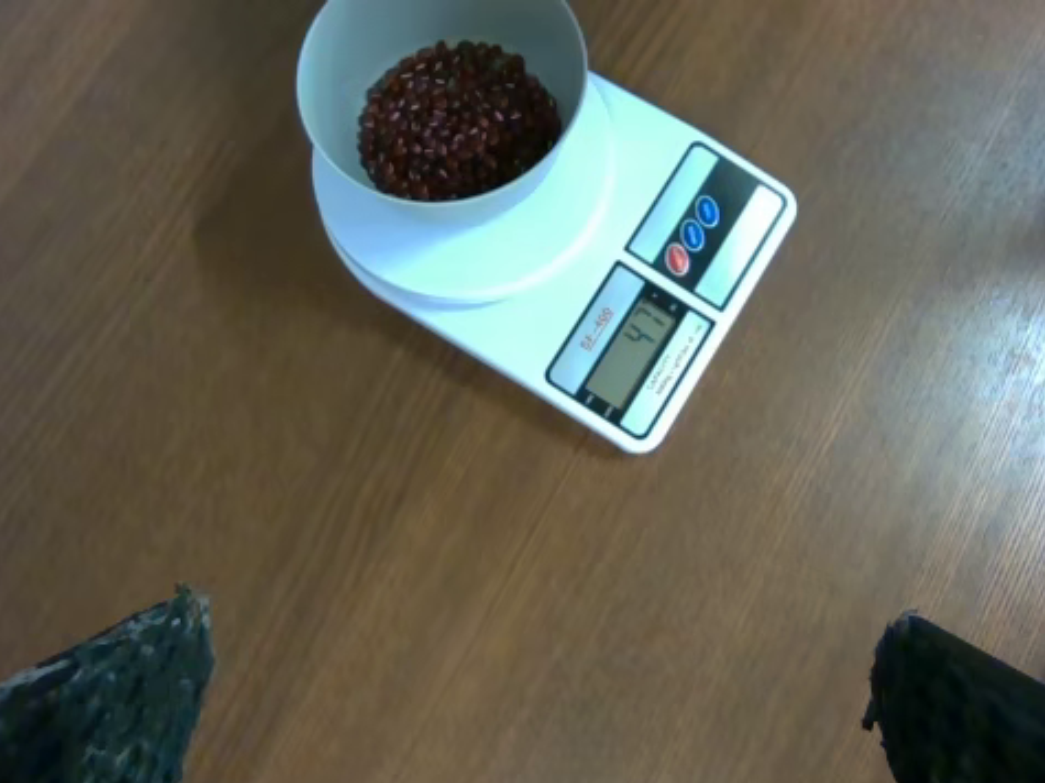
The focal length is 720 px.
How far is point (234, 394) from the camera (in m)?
0.358
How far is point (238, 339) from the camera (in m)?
0.364
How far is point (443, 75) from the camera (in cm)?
33.5
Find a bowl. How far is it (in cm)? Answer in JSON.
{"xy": [368, 31], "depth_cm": 32.0}
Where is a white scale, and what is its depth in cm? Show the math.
Position in the image: (588, 289)
Endpoints: (460, 345), (618, 89)
Size in pixels = sqrt((618 - 460)^2 + (345 - 89)^2) = 301 px
True size ≈ 15.1 cm
Distance = focal length * true size / size in pixels = 720 * 15.1 / 301 = 36.1 cm
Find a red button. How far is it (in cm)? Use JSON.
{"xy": [676, 256], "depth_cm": 34.3}
